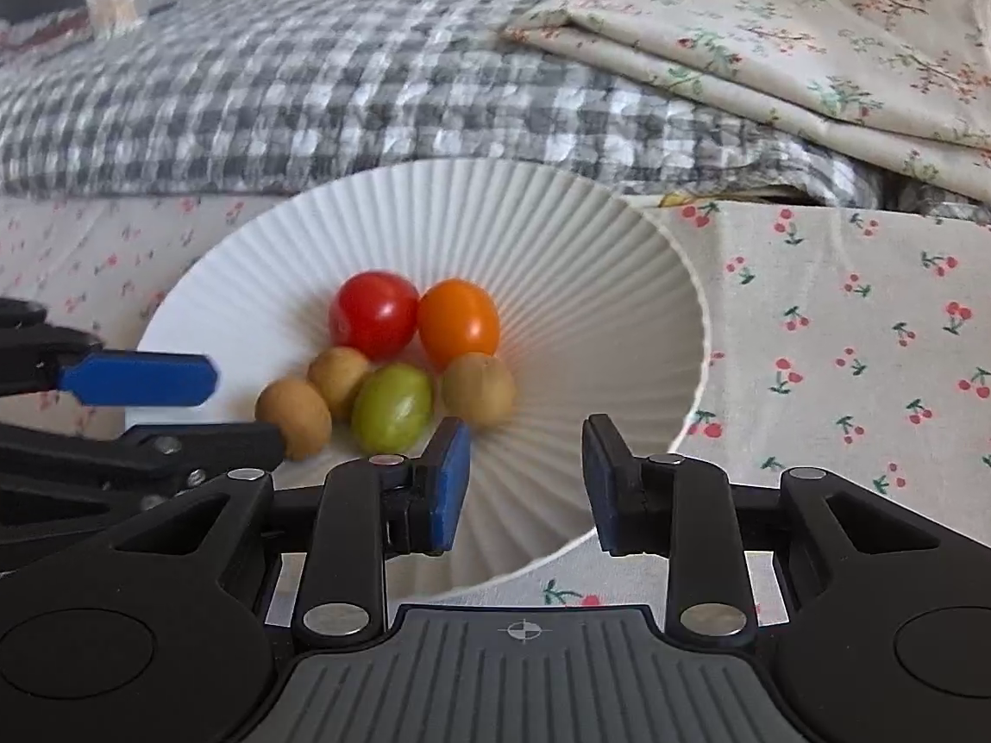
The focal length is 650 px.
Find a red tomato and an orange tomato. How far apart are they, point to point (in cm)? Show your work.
Red tomato: pixel (375, 313), depth ≈ 23.6 cm
Orange tomato: pixel (459, 320), depth ≈ 23.6 cm
Difference across the image ≈ 3.2 cm
Depth difference = 23.6 - 23.6 = 0.0 cm
Distance = √(difference across the image² + depth difference²) = √(3.2² + 0.0²) = 3.2 cm
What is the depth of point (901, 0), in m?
0.365
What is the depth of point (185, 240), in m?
0.341
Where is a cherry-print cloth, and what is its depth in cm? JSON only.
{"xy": [914, 371], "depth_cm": 22.1}
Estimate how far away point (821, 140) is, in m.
0.306
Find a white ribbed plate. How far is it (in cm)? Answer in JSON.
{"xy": [612, 234], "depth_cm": 25.6}
